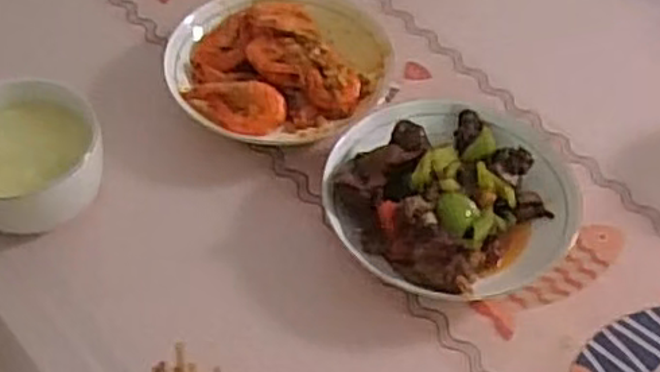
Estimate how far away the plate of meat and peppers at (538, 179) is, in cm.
69.5
